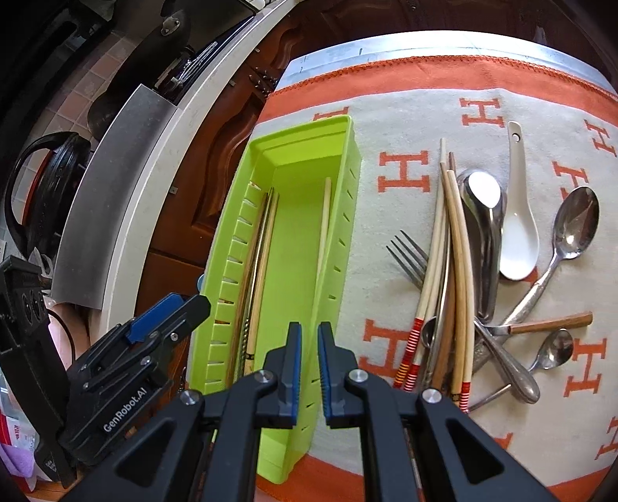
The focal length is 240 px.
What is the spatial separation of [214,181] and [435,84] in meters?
0.36

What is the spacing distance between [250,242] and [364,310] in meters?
0.13

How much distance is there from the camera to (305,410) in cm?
13.5

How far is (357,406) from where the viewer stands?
2.53 inches

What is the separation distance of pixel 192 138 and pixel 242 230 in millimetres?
196

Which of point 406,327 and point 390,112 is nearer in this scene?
point 406,327

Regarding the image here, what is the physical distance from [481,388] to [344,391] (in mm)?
121

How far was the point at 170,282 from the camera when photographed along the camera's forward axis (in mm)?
319

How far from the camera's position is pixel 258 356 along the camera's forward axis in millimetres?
202

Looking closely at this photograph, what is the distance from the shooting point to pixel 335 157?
0.23 metres

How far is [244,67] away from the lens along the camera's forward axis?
1.207 feet

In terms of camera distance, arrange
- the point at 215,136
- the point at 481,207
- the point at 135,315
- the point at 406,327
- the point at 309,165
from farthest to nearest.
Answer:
the point at 215,136 → the point at 135,315 → the point at 309,165 → the point at 406,327 → the point at 481,207

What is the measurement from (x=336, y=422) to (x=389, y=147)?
0.718 feet

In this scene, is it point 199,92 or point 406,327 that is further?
point 199,92

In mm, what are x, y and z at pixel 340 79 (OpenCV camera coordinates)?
(44, -241, 271)

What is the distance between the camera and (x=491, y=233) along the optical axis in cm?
12.4

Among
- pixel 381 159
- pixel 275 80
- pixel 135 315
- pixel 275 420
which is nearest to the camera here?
pixel 275 420

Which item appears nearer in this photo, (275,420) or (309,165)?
(275,420)

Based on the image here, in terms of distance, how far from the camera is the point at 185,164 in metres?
0.32

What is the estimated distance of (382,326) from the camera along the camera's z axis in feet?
0.53

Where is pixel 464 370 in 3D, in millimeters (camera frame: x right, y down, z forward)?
(97, 72, 112)

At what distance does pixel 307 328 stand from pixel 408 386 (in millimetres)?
92

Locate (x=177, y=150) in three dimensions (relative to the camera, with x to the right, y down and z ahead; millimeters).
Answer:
(-185, -146, 284)
